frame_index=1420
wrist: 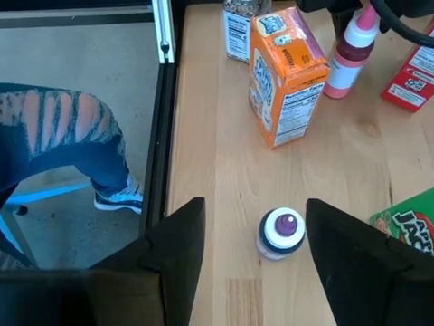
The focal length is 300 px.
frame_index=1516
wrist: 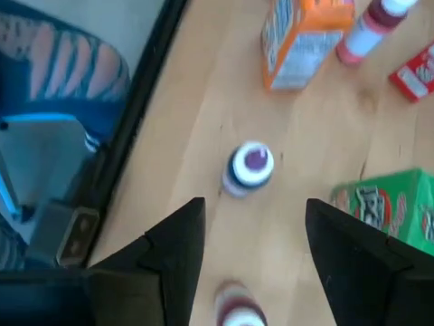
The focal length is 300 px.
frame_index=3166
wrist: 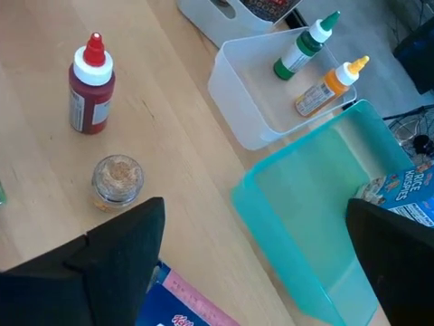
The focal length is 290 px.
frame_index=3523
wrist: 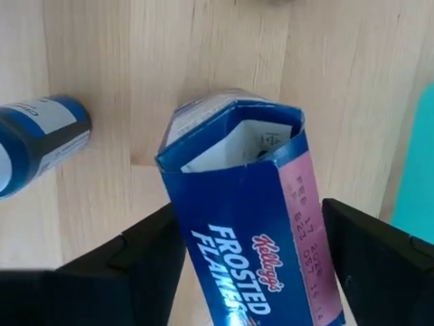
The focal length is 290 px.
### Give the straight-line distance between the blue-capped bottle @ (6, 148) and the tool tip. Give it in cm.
The blue-capped bottle @ (6, 148) lies roughly 9.3 centimeters from the fingertips.

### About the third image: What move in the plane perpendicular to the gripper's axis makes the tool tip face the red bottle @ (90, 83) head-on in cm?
The in-plane displacement between the gripper axis and the red bottle @ (90, 83) amounts to 11.9 centimeters left and 3.2 centimeters up.

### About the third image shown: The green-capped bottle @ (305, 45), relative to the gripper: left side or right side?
To grasp the green-capped bottle @ (305, 45), the jaws have to slide right.

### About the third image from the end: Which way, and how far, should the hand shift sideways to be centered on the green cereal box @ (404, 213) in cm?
To line the gripper up with the green cereal box @ (404, 213), it needs to move 10.1 centimeters right.

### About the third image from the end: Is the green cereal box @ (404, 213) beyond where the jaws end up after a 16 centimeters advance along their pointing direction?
no

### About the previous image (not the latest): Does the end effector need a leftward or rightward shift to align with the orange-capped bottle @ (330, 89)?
To center on the orange-capped bottle @ (330, 89), the arm must translate right.

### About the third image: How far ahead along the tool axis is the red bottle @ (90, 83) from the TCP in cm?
Depth-wise, along the approach, the red bottle @ (90, 83) lies in front of the fingers by 13.5 centimeters.

